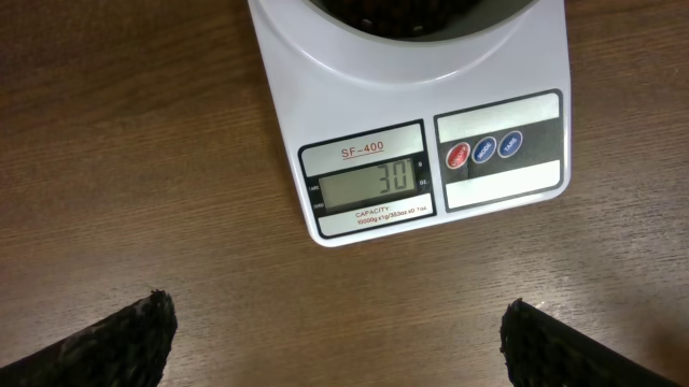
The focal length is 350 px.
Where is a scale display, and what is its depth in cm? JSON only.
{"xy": [381, 181], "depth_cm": 19.4}
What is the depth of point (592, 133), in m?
0.21
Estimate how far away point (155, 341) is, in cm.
8.5
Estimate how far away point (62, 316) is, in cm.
22.9
